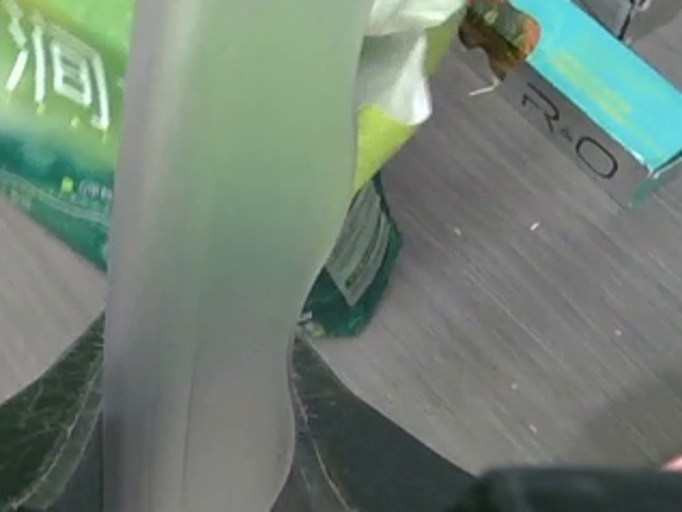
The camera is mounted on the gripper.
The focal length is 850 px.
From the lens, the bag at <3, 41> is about 0.28 meters away.
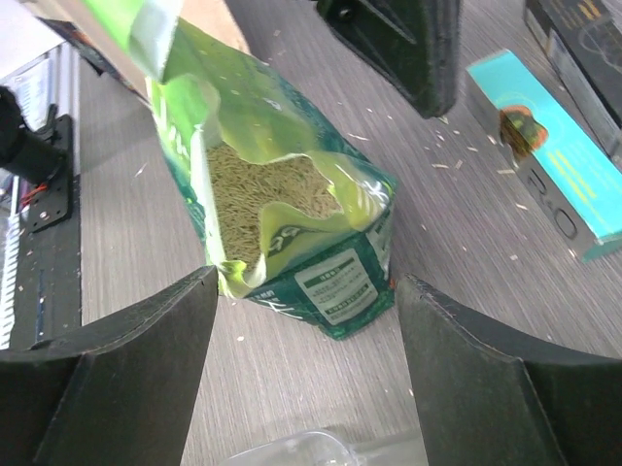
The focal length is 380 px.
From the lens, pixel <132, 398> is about 0.08 meters away.
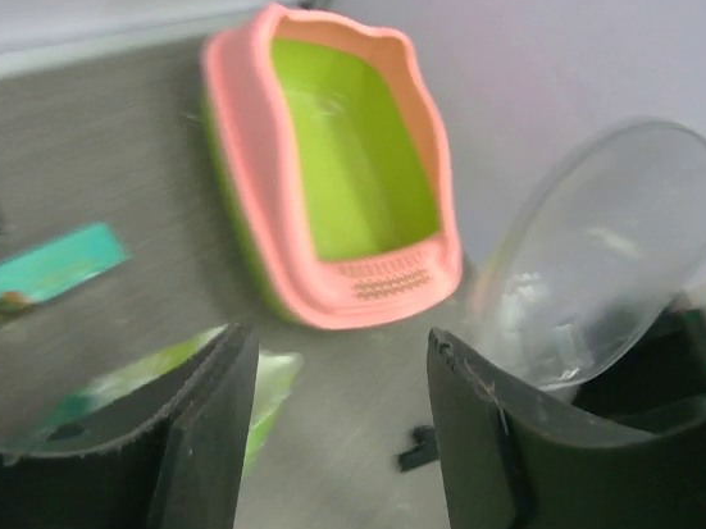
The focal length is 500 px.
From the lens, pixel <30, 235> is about 0.44 meters away.
